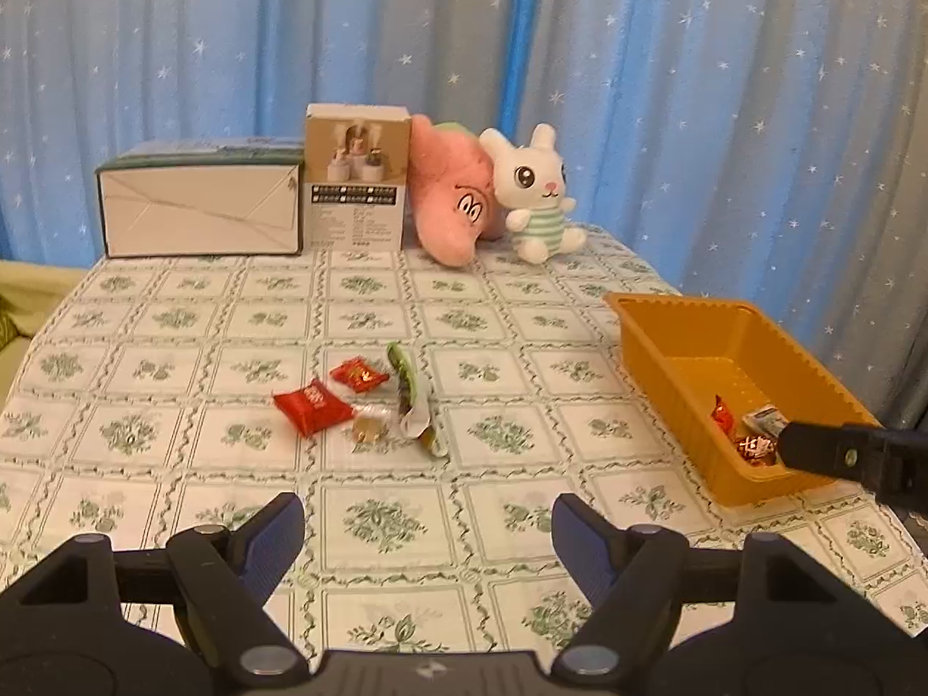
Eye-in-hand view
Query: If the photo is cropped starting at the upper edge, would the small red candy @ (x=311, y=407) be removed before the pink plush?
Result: no
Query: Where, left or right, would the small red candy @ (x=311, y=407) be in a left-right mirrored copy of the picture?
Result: right
